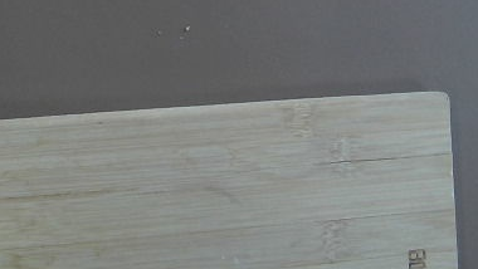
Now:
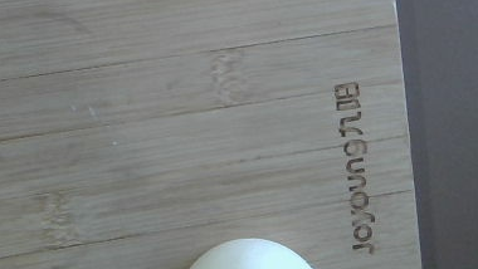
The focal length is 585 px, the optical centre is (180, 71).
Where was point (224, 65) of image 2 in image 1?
[332, 232]
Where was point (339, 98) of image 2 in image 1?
[411, 260]
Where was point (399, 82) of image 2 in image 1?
[453, 251]
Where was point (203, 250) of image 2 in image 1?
out of view
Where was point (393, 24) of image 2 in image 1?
[451, 209]
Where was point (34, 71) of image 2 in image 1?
[198, 229]
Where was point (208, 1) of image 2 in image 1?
[323, 185]
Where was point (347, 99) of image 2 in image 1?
[417, 261]
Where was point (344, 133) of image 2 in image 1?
out of view
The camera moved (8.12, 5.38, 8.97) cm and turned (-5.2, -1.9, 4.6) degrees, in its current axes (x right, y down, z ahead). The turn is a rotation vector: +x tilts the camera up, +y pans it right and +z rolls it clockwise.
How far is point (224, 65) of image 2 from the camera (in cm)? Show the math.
Match in image 1: (332, 232)
Lens distortion: small
Corrected for the turn = (332, 232) rotated by (5.2, 1.9, -4.6) degrees = (360, 164)
Disparity in x = 360 - 224 = 136 px
Pixels from centre = 360 - 180 = 180 px
Depth = (focal length * move right - pixels from centre * move ahead) / disparity = (585 * 8.12 - 180 * 8.97) / 136 = (4750.2 - 1614.6) / 136 = 3135.6 / 136 = 23.1 cm
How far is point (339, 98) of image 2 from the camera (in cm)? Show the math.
Match in image 1: (411, 260)
Lens distortion: small
Corrected for the turn = (411, 260) rotated by (5.2, 1.9, -4.6) degrees = (440, 186)
Disparity in x = 440 - 339 = 101 px
Pixels from centre = 440 - 180 = 260 px
Depth = (focal length * move right - pixels from centre * move ahead) / disparity = (585 * 8.12 - 260 * 8.97) / 101 = (4750.2 - 2332.2) / 101 = 2418 / 101 = 23.9 cm
